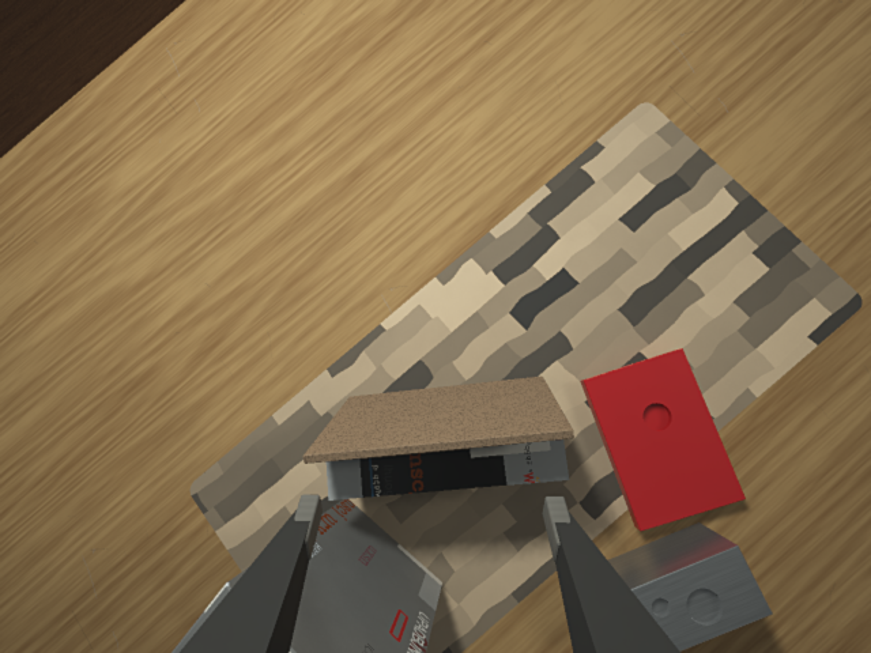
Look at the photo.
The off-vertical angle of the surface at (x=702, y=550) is 0°.
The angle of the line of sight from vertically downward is 10°.
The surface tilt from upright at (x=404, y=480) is 90°.
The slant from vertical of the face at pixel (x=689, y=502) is 90°.
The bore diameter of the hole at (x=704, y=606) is 0.019 metres.
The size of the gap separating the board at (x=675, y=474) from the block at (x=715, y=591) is 0.009 metres.
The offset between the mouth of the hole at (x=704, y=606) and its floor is 0.004 metres.
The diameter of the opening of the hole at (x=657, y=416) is 0.018 metres.
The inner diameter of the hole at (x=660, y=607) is 0.010 metres.
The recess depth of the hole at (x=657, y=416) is 0.005 metres.
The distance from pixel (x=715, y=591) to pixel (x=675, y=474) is 0.067 metres.
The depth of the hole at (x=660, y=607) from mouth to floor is 0.004 metres.
